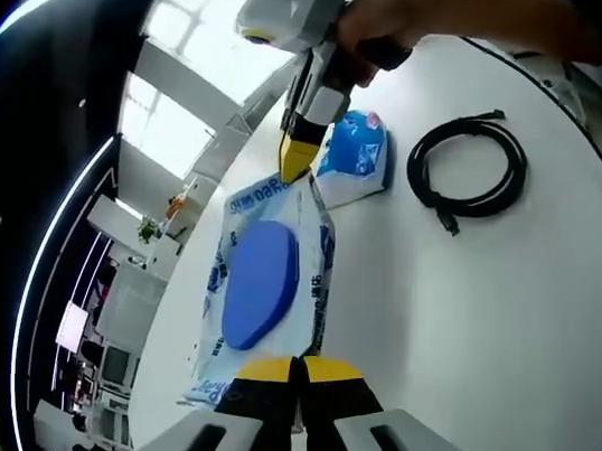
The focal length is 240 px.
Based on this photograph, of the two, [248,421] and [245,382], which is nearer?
[248,421]

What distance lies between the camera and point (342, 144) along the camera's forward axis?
29.3cm

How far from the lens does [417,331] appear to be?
147mm

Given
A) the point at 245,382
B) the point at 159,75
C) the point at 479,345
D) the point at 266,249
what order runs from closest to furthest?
the point at 245,382 < the point at 479,345 < the point at 266,249 < the point at 159,75

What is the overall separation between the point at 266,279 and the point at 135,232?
5.89 meters

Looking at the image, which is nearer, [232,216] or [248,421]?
[248,421]

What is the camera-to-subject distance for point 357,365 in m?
0.16

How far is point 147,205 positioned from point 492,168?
659.1cm

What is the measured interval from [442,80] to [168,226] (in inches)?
140.03

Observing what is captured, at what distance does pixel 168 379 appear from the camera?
40.1cm

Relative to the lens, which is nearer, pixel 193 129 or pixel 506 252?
pixel 506 252

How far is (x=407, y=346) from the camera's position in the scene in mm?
146

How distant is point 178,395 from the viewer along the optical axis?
33.3cm

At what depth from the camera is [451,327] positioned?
0.13 m

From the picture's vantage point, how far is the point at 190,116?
2860 mm

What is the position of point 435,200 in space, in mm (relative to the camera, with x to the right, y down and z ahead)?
(119, -24, 187)

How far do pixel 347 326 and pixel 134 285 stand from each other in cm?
129.1

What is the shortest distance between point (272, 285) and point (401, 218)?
14.1 cm

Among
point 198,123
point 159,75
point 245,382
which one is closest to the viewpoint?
point 245,382

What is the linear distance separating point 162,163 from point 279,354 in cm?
491.1

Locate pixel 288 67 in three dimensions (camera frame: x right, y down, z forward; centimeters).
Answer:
(-12.8, -152.7, 192.7)

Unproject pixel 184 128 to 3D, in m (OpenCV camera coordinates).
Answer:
(-1.759, -1.505, 3.083)

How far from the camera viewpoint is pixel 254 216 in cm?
23.8
